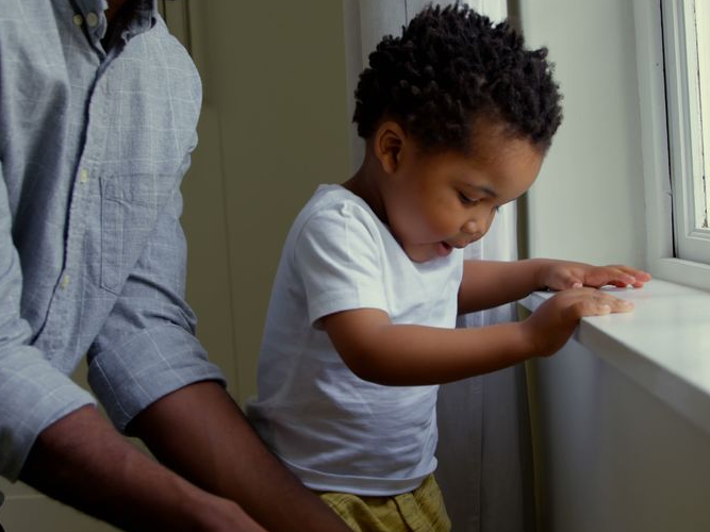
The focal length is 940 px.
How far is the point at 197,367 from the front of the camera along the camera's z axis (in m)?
1.02

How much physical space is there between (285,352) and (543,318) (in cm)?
34

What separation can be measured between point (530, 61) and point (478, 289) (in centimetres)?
33

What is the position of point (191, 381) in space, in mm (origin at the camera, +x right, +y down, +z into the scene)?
(-175, 123, 1009)

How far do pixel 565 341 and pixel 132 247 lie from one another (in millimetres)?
482

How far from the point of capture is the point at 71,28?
3.01 ft

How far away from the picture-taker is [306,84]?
8.18 feet

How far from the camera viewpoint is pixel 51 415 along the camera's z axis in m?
0.72

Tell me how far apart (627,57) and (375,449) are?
2.42 feet

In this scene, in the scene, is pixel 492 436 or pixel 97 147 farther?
pixel 492 436

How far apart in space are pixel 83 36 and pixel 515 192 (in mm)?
502

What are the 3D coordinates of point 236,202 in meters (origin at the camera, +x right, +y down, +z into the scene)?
(-0.31, -0.17, 2.52)

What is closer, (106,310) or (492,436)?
(106,310)

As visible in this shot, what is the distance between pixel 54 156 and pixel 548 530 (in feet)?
3.31

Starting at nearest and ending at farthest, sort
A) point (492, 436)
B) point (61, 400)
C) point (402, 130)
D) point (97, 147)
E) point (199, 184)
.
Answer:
1. point (61, 400)
2. point (97, 147)
3. point (402, 130)
4. point (492, 436)
5. point (199, 184)

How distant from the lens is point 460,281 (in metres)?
1.28

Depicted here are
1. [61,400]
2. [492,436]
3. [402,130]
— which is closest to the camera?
[61,400]

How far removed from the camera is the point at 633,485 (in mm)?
1000

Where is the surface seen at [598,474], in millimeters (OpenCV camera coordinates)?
(302, 257, 1158)

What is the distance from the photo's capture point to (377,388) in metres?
1.17

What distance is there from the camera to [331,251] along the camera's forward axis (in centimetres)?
105

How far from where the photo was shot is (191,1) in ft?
8.08

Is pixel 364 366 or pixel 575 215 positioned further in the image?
pixel 575 215
